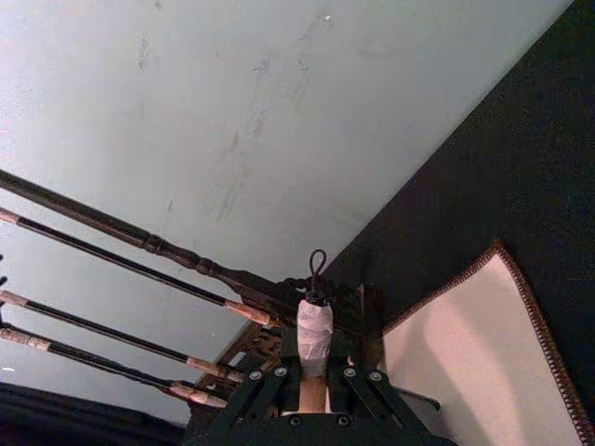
| closer to camera (the spot at (x=510, y=231) vs the spot at (x=136, y=287)) | The spot at (x=510, y=231) |
| camera-to-spot at (x=455, y=121) distance | 34.7cm |
| depth at the spot at (x=492, y=201) | 26.1cm |
| the spot at (x=495, y=252) distance from lens | 23.3cm |
| depth to the spot at (x=441, y=80) | 32.3cm |
| camera-to-spot at (x=75, y=284) distance | 60.5cm |
| distance from the spot at (x=136, y=287) to the spot at (x=75, y=284) | 10.8cm |
